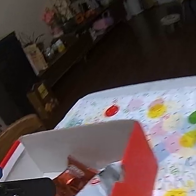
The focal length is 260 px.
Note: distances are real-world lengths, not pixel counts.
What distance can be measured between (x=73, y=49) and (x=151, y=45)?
934 millimetres

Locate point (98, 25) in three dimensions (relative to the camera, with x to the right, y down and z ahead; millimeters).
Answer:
(-26, -1065, 3784)

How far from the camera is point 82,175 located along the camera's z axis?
440mm

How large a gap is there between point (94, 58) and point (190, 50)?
1.330 m

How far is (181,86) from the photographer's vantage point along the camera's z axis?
2.047 ft

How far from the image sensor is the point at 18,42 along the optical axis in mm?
2427

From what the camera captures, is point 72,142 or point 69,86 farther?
point 69,86

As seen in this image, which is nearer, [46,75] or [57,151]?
[57,151]

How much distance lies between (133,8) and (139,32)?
4.072 feet

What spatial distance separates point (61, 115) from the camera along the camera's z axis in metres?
2.448

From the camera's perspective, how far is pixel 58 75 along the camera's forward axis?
292.4 cm

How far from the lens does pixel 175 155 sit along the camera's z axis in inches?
17.43

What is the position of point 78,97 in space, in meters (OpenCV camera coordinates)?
(-0.195, -0.010, 2.609)

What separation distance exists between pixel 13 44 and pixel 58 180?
2177 mm

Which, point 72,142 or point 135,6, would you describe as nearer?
point 72,142

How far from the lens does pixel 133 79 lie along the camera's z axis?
244.4cm

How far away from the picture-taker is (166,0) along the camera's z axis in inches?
182.07
